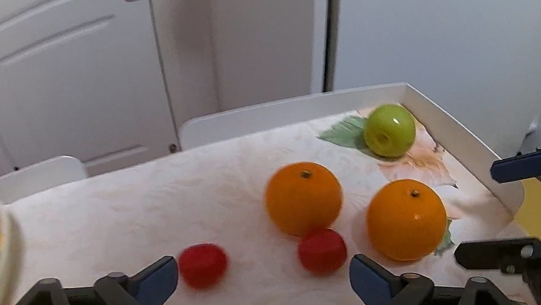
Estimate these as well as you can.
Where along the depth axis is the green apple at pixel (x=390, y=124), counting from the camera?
27.2 centimeters
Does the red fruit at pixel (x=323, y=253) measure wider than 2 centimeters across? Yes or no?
yes
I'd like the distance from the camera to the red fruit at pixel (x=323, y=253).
19.9 centimeters
